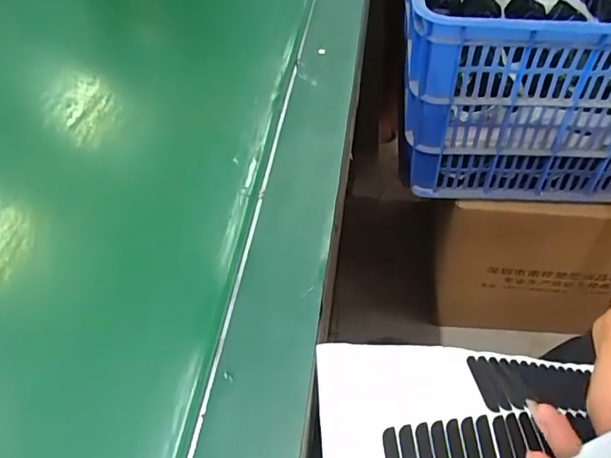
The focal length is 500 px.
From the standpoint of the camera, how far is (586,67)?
0.544 meters

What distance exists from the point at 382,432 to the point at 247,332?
9.3 cm

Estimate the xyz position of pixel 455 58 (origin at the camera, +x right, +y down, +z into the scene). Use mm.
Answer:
(174, -198, 551)

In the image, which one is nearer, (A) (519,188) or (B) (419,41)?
(B) (419,41)

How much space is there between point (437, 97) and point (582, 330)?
659 millimetres

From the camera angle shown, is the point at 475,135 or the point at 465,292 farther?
the point at 465,292

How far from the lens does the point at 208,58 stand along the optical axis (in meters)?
1.596

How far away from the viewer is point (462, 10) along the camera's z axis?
0.795 meters

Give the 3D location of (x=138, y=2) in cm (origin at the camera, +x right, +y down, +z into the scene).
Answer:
(-40.4, -56.7, 130.3)

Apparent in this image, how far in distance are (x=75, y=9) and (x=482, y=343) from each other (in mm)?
1154

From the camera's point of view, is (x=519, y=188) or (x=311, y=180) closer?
(x=311, y=180)

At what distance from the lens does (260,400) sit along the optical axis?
26.8 cm

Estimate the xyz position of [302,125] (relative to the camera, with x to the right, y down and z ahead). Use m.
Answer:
(0.000, -0.084, 0.406)

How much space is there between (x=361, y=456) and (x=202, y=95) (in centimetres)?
157.4

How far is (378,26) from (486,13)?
13.20 inches

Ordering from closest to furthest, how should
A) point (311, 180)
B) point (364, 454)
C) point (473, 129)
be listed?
point (364, 454) → point (311, 180) → point (473, 129)

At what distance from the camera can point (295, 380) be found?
272mm

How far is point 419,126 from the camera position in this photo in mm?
658

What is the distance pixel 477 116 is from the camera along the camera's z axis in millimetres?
630

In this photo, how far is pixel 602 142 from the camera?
0.629 m

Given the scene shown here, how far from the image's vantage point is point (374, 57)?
1162mm

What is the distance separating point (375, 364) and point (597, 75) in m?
0.487

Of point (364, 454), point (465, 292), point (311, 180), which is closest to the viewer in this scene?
point (364, 454)
